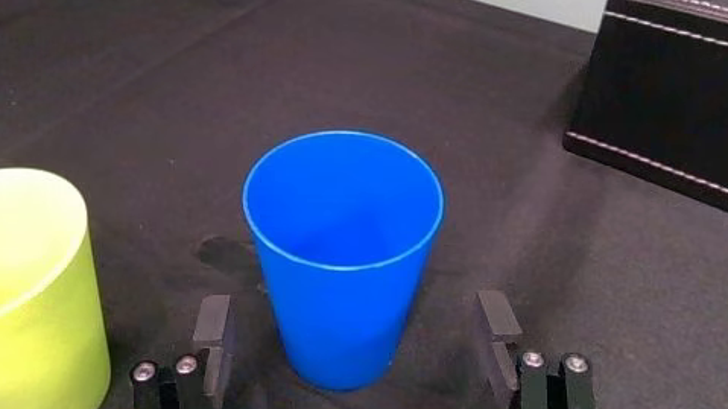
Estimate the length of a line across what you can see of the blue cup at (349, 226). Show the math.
Physical size ≈ 9.2 cm
Endpoints: (322, 130), (390, 366)
Size in pixels = √((390 - 322)² + (366 - 130)²) = 246 px
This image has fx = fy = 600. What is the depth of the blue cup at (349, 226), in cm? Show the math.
Depth = focal length · physical size / size in pixels = 600 · 9.2 / 246 = 22.4 cm
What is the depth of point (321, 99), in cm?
37.8
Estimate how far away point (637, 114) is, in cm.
30.0
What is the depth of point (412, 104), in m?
0.374
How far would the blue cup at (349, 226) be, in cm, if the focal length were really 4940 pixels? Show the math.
Depth = focal length · physical size / size in pixels = 4940 · 9.2 / 246 = 184.7 cm
